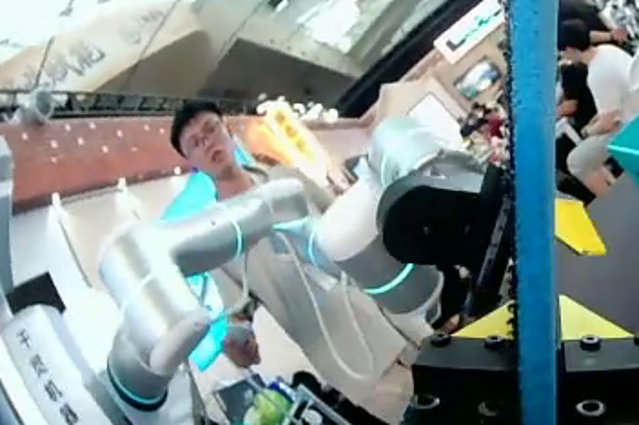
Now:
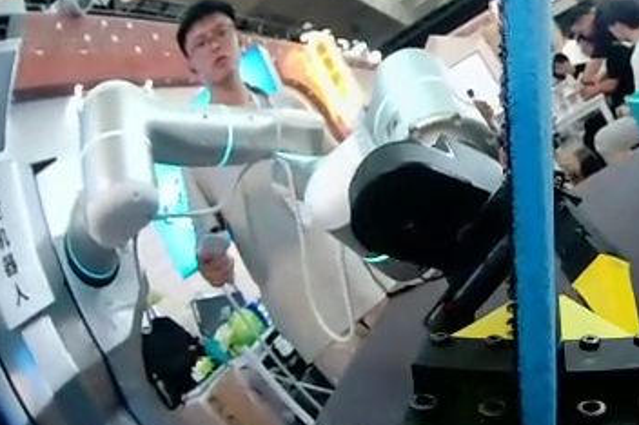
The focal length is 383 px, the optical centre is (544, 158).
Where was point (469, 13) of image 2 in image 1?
[415, 56]
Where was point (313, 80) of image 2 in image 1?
[279, 151]
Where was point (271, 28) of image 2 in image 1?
[227, 104]
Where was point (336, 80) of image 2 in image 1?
[301, 147]
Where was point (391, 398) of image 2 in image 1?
out of view
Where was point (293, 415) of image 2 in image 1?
out of view
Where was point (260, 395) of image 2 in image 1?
out of view
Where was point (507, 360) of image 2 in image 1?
on the gripper
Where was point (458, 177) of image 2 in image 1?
moved
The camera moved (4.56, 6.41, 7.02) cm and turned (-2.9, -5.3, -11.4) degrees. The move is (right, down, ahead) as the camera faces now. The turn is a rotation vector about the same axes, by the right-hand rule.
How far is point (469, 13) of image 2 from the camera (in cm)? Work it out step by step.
Match in image 1: (415, 56)
Lens distortion: too large to triangulate
Estimated depth ≈ 692.2 cm
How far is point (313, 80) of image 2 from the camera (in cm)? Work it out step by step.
Match in image 1: (279, 151)
Lens distortion: too large to triangulate
Estimated depth ≈ 440.7 cm
